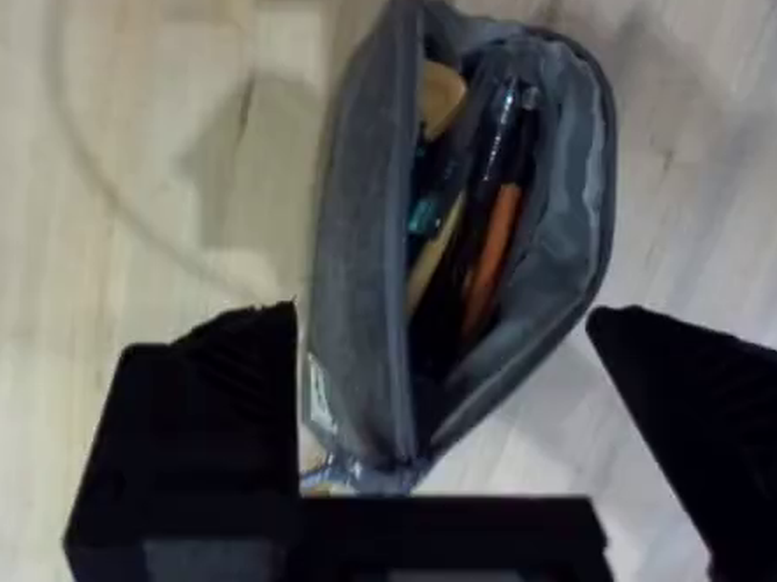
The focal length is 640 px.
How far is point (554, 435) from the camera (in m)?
0.367
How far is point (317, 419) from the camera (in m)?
0.325
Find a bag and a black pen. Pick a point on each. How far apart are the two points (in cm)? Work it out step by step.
Bag: pixel (368, 266), depth ≈ 25.8 cm
Black pen: pixel (494, 143), depth ≈ 27.8 cm
Difference in the image plane ≈ 7.8 cm
Depth difference = 27.8 - 25.8 = 2.0 cm
Straight-line distance = √(difference in the image plane² + depth difference²) = √(7.8² + 2.0²) = 8.1 cm
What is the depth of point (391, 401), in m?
0.261
